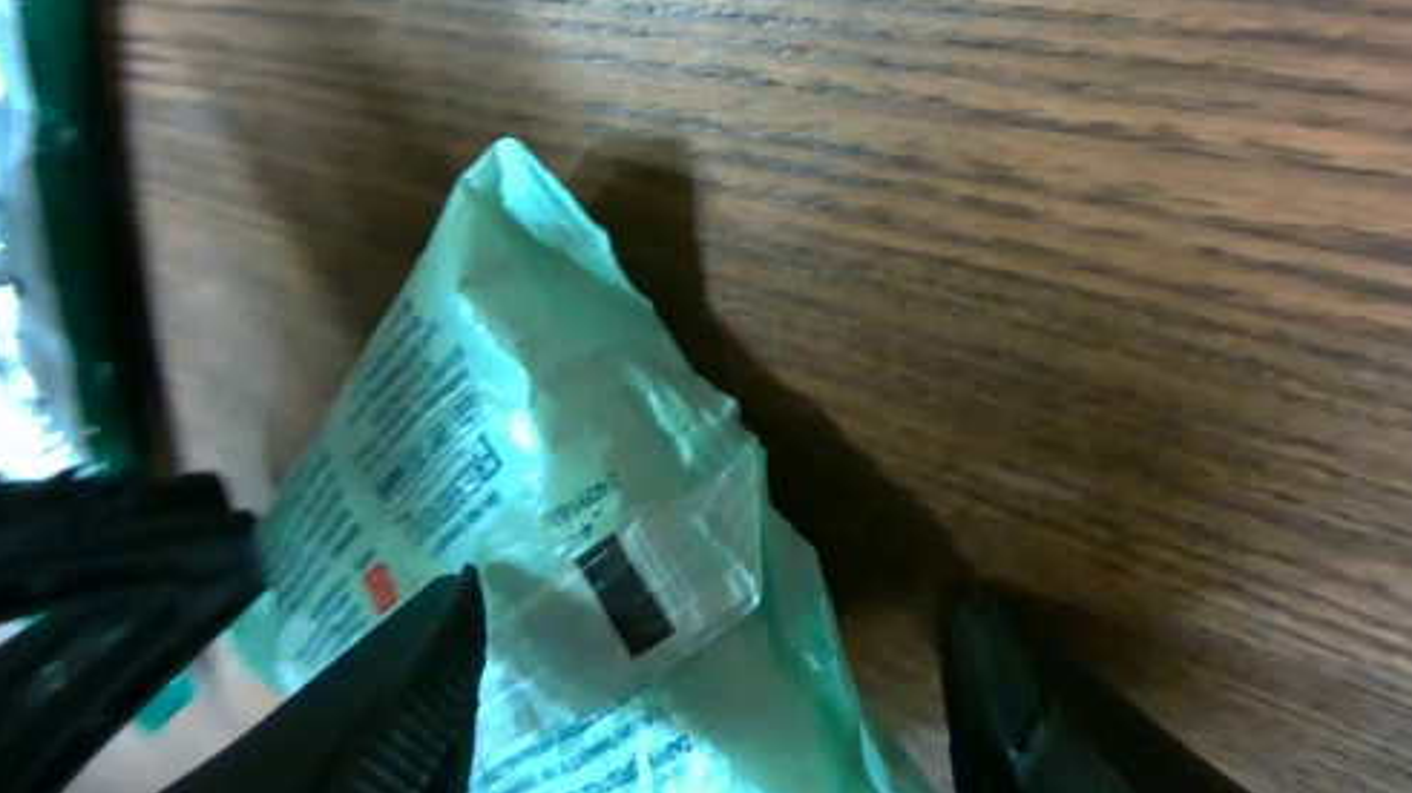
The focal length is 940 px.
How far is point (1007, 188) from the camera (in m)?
0.079
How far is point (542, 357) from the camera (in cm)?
9.1
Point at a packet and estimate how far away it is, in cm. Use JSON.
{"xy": [533, 452], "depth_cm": 9.1}
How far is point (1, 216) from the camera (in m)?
0.158
